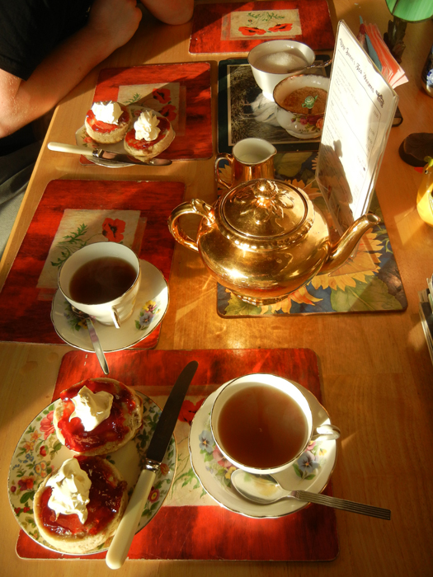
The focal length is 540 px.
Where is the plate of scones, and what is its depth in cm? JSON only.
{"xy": [86, 466], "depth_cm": 53.0}
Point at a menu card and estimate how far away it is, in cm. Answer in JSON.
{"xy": [354, 131], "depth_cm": 61.1}
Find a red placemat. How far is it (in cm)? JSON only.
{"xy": [209, 519], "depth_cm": 53.8}
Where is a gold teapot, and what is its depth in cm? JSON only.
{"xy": [265, 239], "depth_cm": 57.3}
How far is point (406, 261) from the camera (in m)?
0.699
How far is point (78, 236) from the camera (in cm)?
76.3
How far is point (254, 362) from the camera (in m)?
0.633
